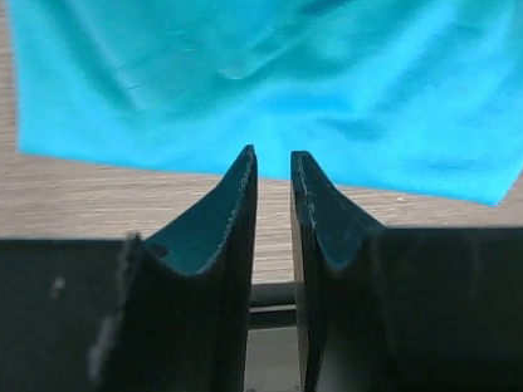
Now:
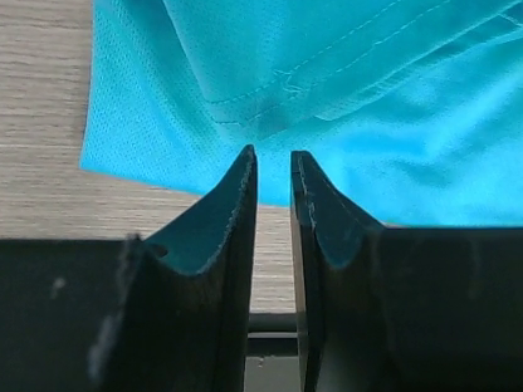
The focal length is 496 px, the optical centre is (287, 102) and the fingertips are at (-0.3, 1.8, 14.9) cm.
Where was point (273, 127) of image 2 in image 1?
[177, 86]
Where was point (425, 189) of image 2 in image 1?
[357, 144]
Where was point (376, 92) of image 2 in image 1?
[276, 46]
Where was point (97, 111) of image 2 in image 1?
[26, 94]
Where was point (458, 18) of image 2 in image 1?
out of view
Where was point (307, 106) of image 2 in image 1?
[206, 63]
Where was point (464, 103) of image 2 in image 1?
[379, 54]
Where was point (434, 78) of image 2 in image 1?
[343, 31]
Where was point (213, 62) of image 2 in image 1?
[109, 28]
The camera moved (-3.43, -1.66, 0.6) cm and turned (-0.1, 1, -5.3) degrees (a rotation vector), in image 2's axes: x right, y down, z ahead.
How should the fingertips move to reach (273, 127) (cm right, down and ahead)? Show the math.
Match in image 1: (177, 86)
Lens distortion: small
Corrected for the turn = (177, 86) rotated by (0.1, -1, 5.3) degrees = (170, 75)
Disparity in x = 170 - 273 = -103 px
Pixels from centre = 170 - 287 = -117 px
Depth = (focal length * move right - pixels from centre * move ahead) / disparity = (496 * (-3.43) - (-117) * 0.6) / (-103) = (-1701.28 - (-70.2)) / (-103) = -1631.08 / (-103) = 15.8 cm
Right of the camera = (x - centre x) * depth / focal length = (273 - 287) * 15.8 / 496 = -0.4 cm
Down from the camera = (y - centre y) * depth / focal length = (127 - 102) * 15.8 / 496 = 0.8 cm
Offset = (right, down, depth) - fingertips = (-0.4, 0.8, 15.8) - (-0.3, 1.8, 14.9) = (-0.1, -1.0, 0.9) cm
If I closed now, would that point be between the fingertips? maybe
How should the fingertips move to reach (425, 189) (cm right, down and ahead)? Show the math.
Match in image 1: (357, 144)
Lens distortion: small
Corrected for the turn = (357, 144) rotated by (0.1, -1, 5.3) degrees = (344, 149)
Disparity in x = 344 - 425 = -81 px
Pixels from centre = 344 - 287 = 57 px
Depth = (focal length * move right - pixels from centre * move ahead) / disparity = (496 * (-3.43) - 57 * 0.6) / (-81) = (-1701.28 - 34.2) / (-81) = -1735.48 / (-81) = 21.4 cm
Right of the camera = (x - centre x) * depth / focal length = (425 - 287) * 21.4 / 496 = 6.0 cm
Down from the camera = (y - centre y) * depth / focal length = (189 - 102) * 21.4 / 496 = 3.8 cm
Offset = (right, down, depth) - fingertips = (6.0, 3.8, 21.4) - (-0.3, 1.8, 14.9) = (6.3, 2.0, 6.5) cm
If I closed now, would that point be between the fingertips? no
